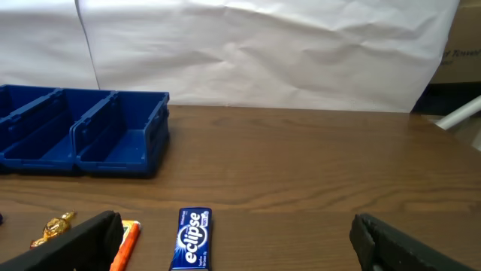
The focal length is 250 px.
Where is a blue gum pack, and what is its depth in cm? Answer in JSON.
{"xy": [192, 240], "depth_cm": 25.8}
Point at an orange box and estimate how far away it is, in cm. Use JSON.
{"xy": [126, 241], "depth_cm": 9.0}
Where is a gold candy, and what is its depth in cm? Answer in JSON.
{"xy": [52, 227], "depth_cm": 27.2}
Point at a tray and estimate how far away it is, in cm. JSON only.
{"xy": [113, 143], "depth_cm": 43.8}
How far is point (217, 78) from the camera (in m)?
0.580
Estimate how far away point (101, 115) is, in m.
0.391
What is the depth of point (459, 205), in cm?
36.6
